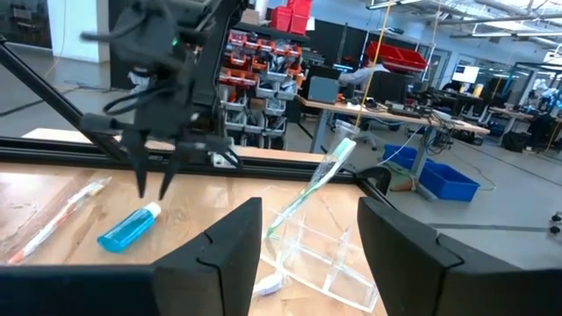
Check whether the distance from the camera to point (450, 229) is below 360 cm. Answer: yes
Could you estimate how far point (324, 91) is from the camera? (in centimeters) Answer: Around 217.7 cm.
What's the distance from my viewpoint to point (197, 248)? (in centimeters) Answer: That's 6.5 cm.
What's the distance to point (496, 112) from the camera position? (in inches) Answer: 193.0 in.
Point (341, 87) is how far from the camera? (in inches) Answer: Around 96.8 in.
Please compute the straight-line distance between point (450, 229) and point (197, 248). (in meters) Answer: About 2.675 m, straight-line.
